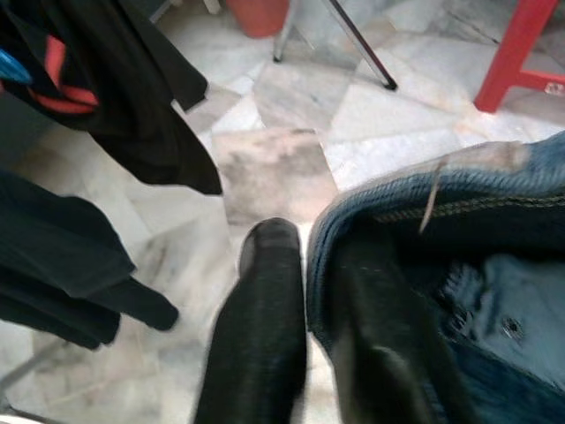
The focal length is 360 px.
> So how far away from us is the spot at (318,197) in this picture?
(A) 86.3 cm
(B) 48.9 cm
(A) 86.3 cm
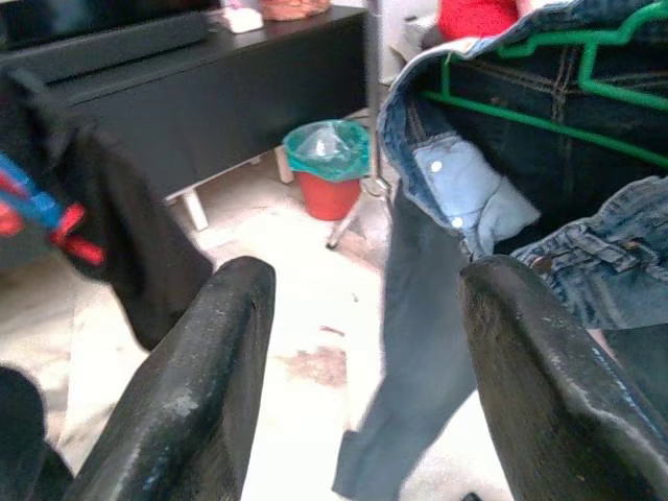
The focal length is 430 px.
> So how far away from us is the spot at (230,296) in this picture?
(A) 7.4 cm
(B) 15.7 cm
(A) 7.4 cm
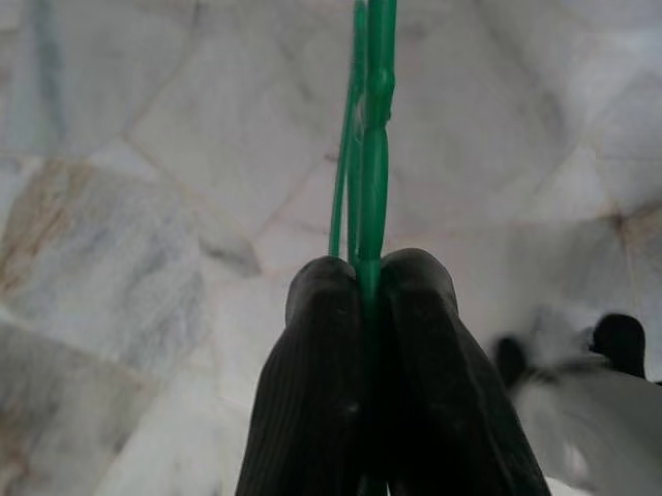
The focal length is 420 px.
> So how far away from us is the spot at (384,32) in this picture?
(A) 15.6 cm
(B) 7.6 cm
(B) 7.6 cm
